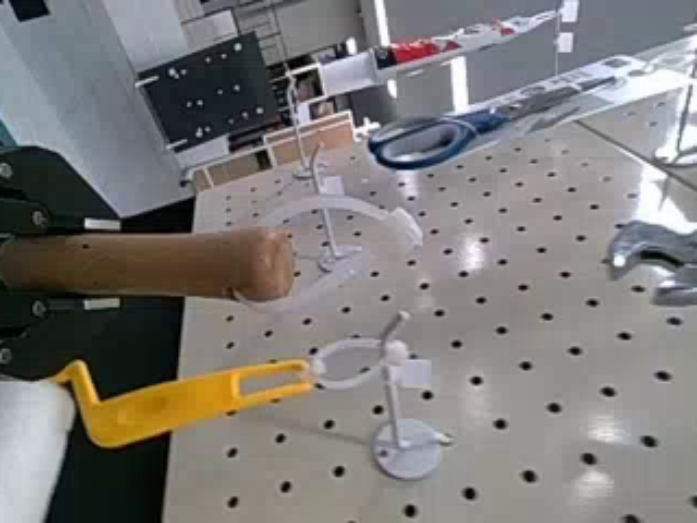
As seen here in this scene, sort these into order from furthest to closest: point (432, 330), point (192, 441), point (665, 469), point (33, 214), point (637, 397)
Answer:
point (432, 330), point (192, 441), point (637, 397), point (665, 469), point (33, 214)

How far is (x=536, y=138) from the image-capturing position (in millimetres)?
471

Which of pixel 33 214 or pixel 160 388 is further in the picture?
pixel 160 388

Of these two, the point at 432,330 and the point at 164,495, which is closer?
the point at 164,495

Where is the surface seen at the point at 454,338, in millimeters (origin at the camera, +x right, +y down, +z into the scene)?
(65, 48, 298)

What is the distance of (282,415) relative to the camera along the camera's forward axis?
0.278m

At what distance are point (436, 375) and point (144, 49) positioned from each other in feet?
12.874

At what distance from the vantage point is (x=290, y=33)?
189.40 inches

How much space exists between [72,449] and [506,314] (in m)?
0.304

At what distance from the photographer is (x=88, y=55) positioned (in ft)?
9.055

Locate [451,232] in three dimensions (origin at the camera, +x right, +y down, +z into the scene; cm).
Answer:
(8.1, -2.3, 38.2)

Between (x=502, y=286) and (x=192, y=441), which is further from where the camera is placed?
(x=502, y=286)

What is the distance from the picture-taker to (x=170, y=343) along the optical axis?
1.228 ft

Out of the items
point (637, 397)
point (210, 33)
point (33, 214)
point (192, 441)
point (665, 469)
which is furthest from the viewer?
point (210, 33)

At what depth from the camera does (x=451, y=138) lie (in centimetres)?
32.1

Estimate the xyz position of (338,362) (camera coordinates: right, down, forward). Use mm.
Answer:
(-7, 65, 301)

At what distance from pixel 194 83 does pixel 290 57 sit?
1.477 meters

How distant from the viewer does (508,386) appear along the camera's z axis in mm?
265

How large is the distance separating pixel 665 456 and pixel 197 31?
5.427 metres

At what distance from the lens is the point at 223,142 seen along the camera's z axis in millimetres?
4426

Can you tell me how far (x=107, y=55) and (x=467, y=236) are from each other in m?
3.480

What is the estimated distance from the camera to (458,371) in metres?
0.279

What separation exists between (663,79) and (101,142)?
3059mm
